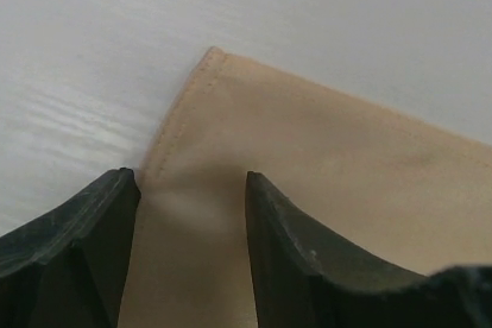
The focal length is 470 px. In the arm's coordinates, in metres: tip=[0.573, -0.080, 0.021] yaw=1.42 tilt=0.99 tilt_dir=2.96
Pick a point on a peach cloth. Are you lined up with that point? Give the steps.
Peach cloth: pixel (429, 199)
Going straight down, the gripper lands at: (186, 177)
Error right in the picture ≈ 0.081 m
Error up in the picture ≈ -0.006 m
Picture right, in the arm's axes = (cos(yaw), sin(yaw)) = (cos(1.42), sin(1.42)) = (0.150, 0.989)
Picture up, in the arm's axes = (-sin(yaw), cos(yaw)) = (-0.989, 0.150)
Move = error right × picture right + error up × picture up = 0.081 × (0.150, 0.989) + (-0.006) × (-0.989, 0.150) = (0.018, 0.079) m
New position = tip + move = (0.573, -0.080) + (0.018, 0.079) = (0.591, -0.001) m
Distance to move = √(0.018² + 0.079²) = 0.081 m
Lined up (within 0.02 m)? 0.081 ≥ 0.02, so no
